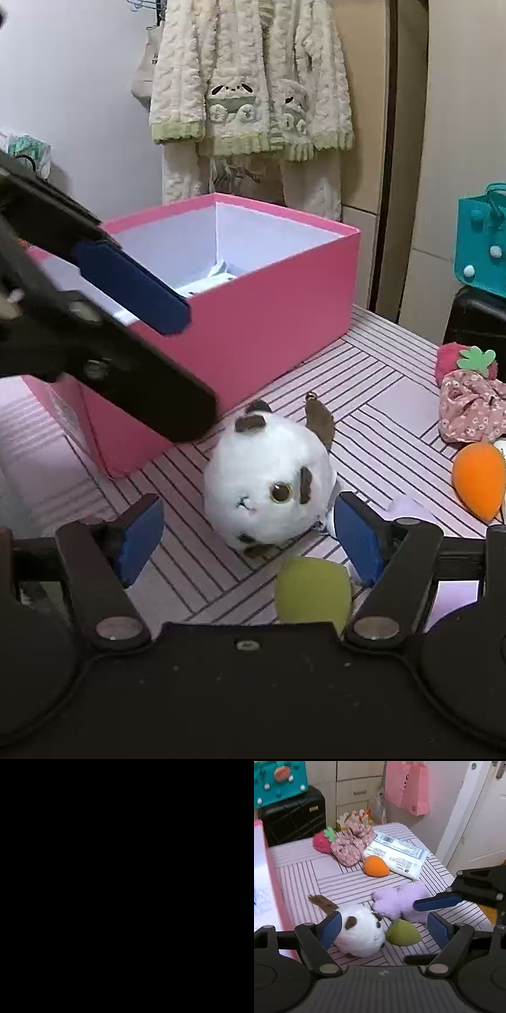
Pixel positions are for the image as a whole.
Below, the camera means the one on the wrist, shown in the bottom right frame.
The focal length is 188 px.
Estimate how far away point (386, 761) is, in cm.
112.5
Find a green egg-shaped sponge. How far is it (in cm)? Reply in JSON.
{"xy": [403, 933], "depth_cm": 27.0}
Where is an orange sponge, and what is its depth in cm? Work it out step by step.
Pixel: (375, 865)
Endpoints: (362, 866), (387, 866)
Span in pixels = 387 - 362 = 25 px
Real span ≈ 4.9 cm
Depth = focal length * real span / span in pixels = 188 * 4.9 / 25 = 36.8 cm
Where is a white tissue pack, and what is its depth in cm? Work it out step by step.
Pixel: (398, 854)
Endpoints: (369, 844), (422, 866)
Span in pixels = sqrt((422 - 369)^2 + (866 - 844)^2) = 57 px
Real span ≈ 12.5 cm
Depth = focal length * real span / span in pixels = 188 * 12.5 / 57 = 41.2 cm
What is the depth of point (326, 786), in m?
1.05
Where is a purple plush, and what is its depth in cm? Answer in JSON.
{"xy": [398, 902], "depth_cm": 30.5}
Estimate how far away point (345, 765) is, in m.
1.01
